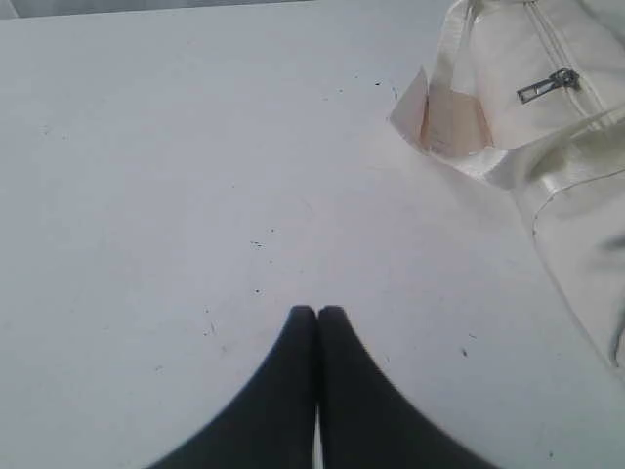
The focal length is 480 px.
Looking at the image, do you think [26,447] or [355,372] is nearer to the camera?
[355,372]

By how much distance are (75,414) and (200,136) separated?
0.229 meters

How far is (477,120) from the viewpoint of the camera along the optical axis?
15.84 inches

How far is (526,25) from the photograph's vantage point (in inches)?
16.52

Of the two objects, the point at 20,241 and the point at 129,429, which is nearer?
the point at 129,429

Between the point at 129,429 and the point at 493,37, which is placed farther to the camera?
the point at 493,37

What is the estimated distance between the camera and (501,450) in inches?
8.58

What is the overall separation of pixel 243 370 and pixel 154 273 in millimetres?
88

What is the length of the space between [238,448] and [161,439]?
18.5 centimetres

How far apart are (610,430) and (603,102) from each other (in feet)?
0.690

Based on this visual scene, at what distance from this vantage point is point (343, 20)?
1.866 ft

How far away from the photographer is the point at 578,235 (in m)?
0.270

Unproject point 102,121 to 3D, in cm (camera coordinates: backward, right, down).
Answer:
(-41.3, -17.8, -7.8)

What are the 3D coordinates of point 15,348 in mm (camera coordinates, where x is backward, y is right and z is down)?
(-259, -157, 72)

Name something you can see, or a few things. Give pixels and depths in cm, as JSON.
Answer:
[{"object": "worktop", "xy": [147, 195], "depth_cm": 34.3}]

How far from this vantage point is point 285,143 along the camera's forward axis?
15.21 inches

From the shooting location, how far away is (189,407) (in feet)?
0.763

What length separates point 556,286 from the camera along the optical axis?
0.281m
